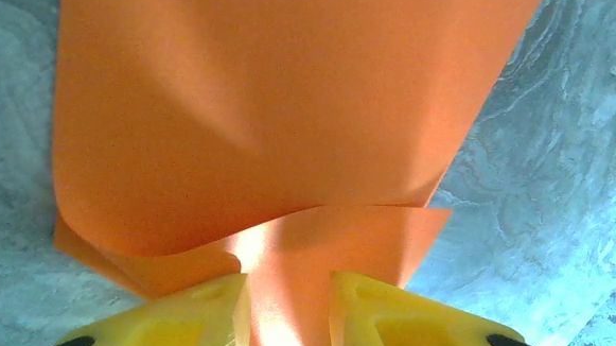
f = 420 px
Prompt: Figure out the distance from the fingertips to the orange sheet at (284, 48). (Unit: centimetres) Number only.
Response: 5.5

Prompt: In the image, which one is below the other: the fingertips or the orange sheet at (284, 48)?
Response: the fingertips

